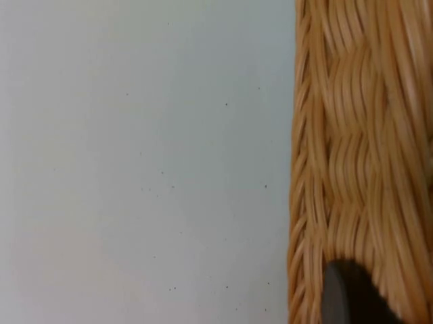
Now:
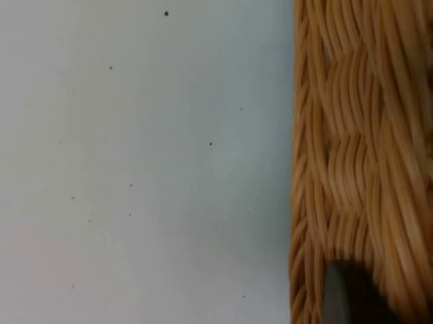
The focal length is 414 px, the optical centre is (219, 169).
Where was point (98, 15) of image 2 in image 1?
[263, 147]
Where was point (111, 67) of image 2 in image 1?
[265, 186]
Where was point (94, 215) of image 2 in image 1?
[237, 308]
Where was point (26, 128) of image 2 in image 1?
[202, 228]
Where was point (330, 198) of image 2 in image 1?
moved
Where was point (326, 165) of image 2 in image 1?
moved
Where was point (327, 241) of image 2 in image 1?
moved
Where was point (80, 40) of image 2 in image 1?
[248, 164]
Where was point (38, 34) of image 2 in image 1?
[221, 158]
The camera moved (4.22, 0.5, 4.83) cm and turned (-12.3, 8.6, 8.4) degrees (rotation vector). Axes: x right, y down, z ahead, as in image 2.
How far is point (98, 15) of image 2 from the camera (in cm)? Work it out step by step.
In image 1: (263, 147)
Lens distortion: small
Without the rotation = (263, 147) rotated by (12.3, -8.6, -8.4) degrees = (191, 54)
Disparity in x = 191 - 98 = 93 px
Pixels from centre = 191 - 219 = -28 px
Depth = (focal length · move right - pixels from centre · move ahead) / disparity = (414 · 4.22 - (-28) · 4.83) / 93 = (1747.08 - (-135.24)) / 93 = 1882.32 / 93 = 20.2 cm
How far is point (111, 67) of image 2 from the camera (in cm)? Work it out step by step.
In image 1: (265, 186)
Lens distortion: small
Without the rotation = (265, 186) rotated by (12.3, -8.6, -8.4) degrees = (198, 94)
Disparity in x = 198 - 111 = 87 px
Pixels from centre = 198 - 219 = -21 px
Depth = (focal length · move right - pixels from centre · move ahead) / disparity = (414 · 4.22 - (-21) · 4.83) / 87 = (1747.08 - (-101.43)) / 87 = 1848.51 / 87 = 21.2 cm
